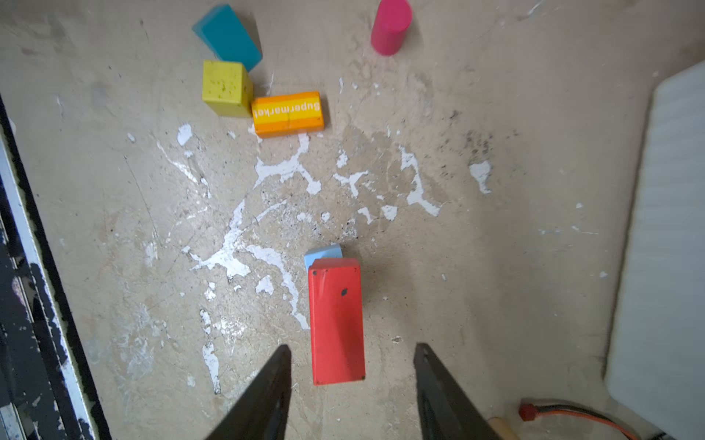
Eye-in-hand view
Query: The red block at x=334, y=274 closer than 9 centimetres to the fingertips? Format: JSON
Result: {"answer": true}
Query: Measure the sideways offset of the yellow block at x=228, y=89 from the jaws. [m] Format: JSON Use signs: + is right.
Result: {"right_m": -0.093}
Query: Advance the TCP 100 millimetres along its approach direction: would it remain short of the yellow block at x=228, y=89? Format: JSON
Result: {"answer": true}
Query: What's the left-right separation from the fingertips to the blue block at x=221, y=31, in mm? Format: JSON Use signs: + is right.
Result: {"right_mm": -102}
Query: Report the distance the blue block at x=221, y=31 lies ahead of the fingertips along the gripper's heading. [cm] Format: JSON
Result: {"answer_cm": 18.0}
